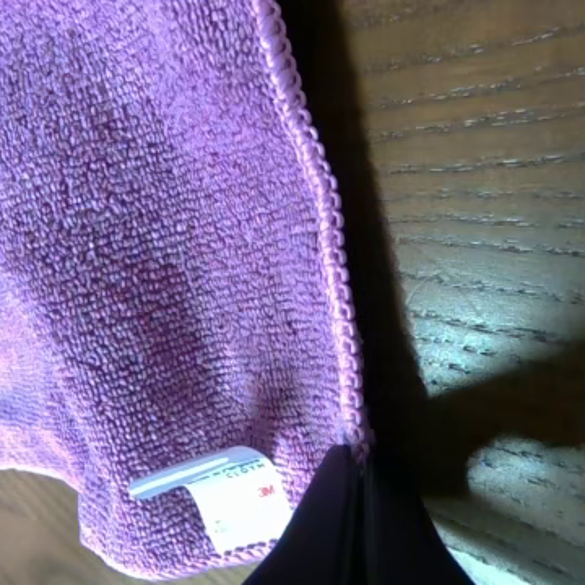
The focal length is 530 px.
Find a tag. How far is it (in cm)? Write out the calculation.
Pixel: (231, 480)
Edges: (197, 458), (226, 550)
Apparent size = sqrt((226 - 197)^2 + (550 - 458)^2) = 96 px
Real size: about 2.1 cm
Distance = focal length * real size / apparent size = 530 * 2.1 / 96 = 11.6 cm
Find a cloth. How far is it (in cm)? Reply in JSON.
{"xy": [95, 153], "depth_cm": 10.6}
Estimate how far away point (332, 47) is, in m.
0.080
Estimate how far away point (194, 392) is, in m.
0.109
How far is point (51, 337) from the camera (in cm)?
11.3
